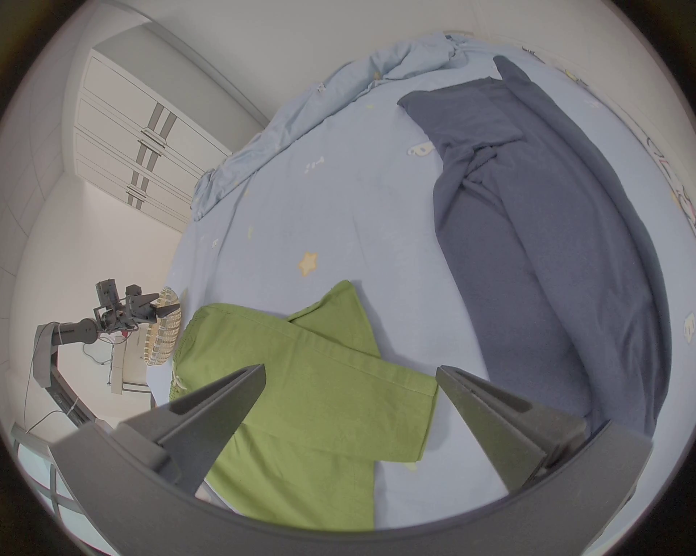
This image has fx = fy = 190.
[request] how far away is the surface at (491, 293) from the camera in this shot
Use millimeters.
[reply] about 129 mm
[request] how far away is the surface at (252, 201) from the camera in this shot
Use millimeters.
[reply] about 454 mm
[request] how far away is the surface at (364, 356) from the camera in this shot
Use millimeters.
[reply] about 163 mm
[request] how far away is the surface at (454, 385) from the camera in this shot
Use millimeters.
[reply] about 73 mm
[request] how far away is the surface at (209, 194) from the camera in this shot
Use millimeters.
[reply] about 771 mm
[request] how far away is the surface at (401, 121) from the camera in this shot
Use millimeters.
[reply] about 276 mm
